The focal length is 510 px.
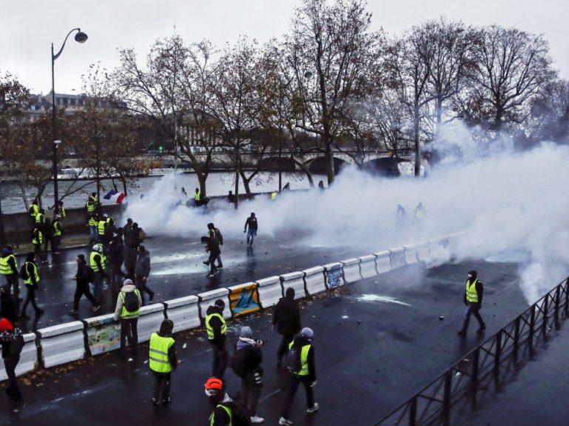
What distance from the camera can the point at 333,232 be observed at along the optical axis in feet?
91.1

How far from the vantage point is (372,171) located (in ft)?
214

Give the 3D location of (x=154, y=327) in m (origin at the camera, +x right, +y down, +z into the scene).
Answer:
(-2.79, 2.45, 10.82)

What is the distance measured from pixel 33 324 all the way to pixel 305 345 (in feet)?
25.3

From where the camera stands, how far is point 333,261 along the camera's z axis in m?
19.6

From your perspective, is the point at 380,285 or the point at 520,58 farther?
the point at 520,58

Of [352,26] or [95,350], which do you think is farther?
[352,26]

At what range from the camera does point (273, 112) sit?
32.5m

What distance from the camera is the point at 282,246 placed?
23.3m

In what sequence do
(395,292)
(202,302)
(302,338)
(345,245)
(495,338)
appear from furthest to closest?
1. (345,245)
2. (395,292)
3. (202,302)
4. (495,338)
5. (302,338)

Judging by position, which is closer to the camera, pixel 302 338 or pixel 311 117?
pixel 302 338

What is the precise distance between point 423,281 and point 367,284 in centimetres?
192

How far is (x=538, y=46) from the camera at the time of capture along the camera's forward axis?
150 feet

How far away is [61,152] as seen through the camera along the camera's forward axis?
99.4ft

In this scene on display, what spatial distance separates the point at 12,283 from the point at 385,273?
11.3 meters

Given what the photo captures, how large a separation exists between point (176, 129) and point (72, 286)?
19004 mm

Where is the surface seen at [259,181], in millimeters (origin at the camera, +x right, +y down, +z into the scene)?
(-2269, -2767, 45669)

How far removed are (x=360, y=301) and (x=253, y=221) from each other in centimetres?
930

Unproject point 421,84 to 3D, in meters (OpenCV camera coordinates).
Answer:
(11.11, -10.46, 42.62)

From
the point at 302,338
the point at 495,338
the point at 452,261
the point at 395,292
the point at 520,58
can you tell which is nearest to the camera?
the point at 302,338

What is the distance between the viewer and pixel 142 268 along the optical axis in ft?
42.5

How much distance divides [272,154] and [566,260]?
2941cm

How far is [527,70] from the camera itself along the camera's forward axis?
4599 cm
